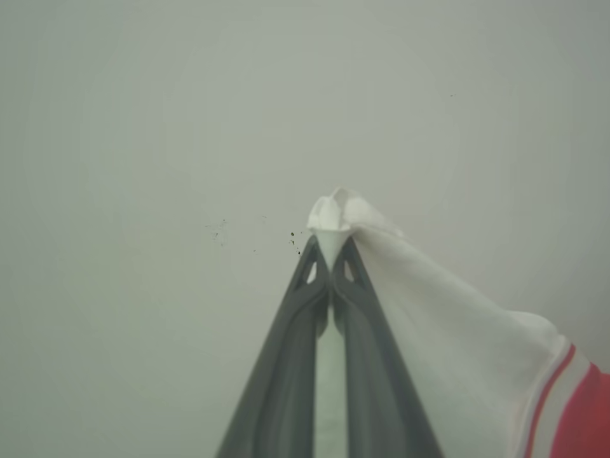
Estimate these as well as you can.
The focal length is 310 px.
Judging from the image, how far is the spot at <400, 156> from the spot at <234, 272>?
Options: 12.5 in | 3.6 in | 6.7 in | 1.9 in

12.5 in

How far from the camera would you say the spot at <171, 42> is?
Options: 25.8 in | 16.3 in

16.3 in

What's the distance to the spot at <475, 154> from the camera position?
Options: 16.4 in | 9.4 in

16.4 in

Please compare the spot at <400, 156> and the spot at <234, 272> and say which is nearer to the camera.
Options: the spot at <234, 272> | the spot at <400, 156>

the spot at <400, 156>

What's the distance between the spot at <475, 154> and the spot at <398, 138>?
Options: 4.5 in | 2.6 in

4.5 in

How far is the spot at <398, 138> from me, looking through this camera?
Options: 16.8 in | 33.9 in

16.8 in

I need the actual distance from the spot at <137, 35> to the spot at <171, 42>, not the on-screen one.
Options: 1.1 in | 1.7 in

1.7 in

